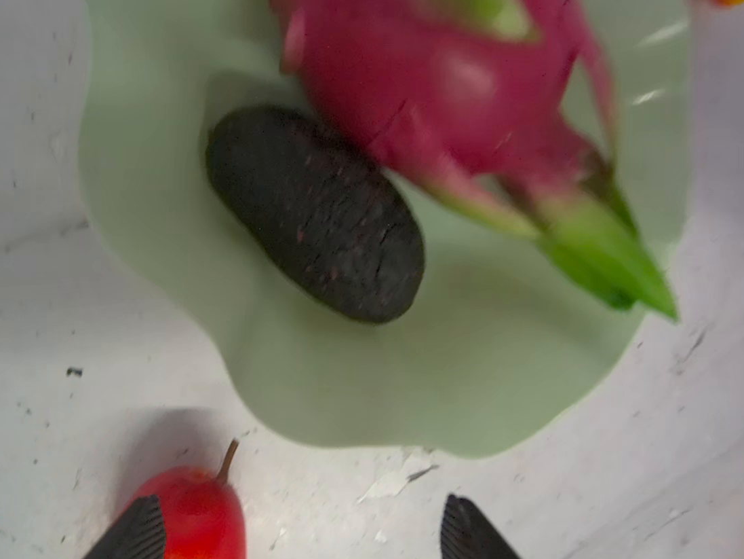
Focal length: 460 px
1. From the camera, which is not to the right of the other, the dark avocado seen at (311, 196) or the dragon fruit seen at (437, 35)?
The dark avocado
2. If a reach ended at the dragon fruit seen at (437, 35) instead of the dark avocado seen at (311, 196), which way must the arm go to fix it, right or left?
Left
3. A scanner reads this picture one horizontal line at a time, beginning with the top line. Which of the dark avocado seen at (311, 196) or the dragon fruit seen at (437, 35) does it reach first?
The dragon fruit
